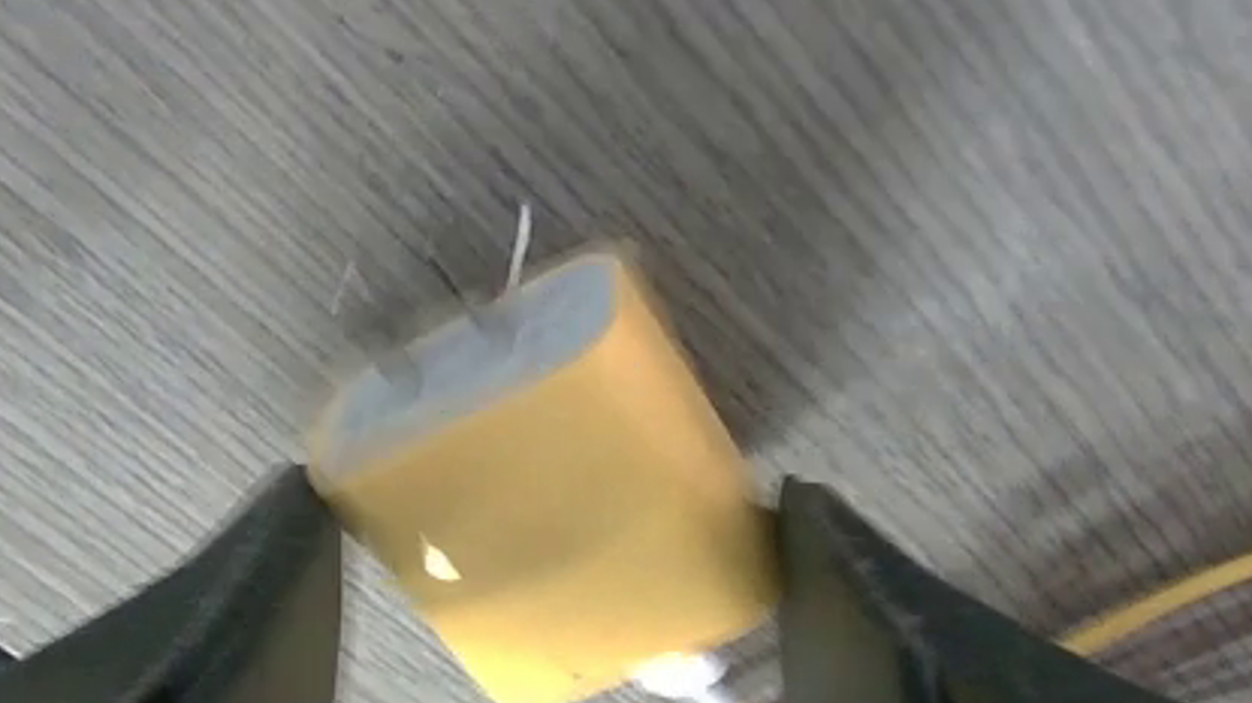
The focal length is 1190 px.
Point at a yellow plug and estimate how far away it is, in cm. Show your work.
Position in the image: (535, 466)
Edges: (447, 324), (638, 666)
Apparent span = √((638 − 447)² + (666 − 324)²) = 392 px
Real span ≈ 4.7 cm
Distance from the camera = focal length × real span ÷ apparent span = 1190 × 4.7 ÷ 392 = 14.3 cm
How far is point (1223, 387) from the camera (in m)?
0.156
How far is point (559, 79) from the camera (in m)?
0.135
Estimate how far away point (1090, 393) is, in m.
0.156
